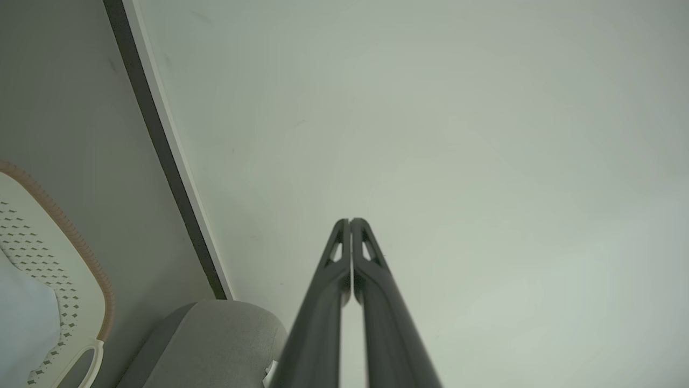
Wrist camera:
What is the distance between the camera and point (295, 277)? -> approx. 88.3 centimeters
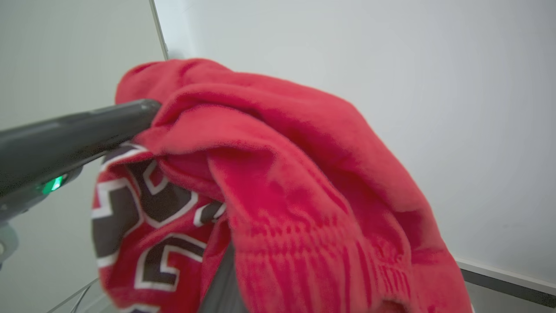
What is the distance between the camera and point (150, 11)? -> approx. 51.5 centimeters
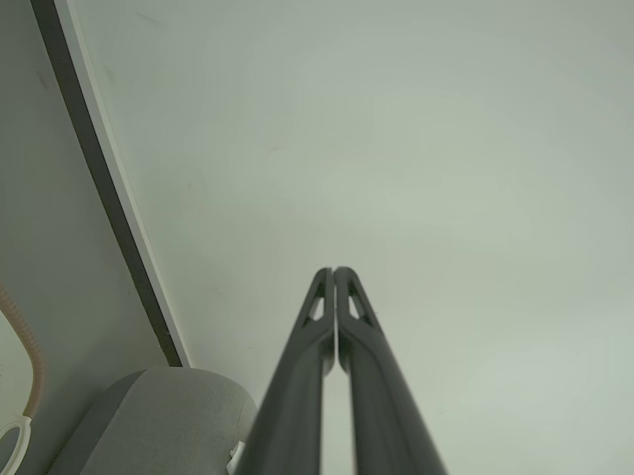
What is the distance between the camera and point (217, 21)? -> approx. 52.5 centimeters
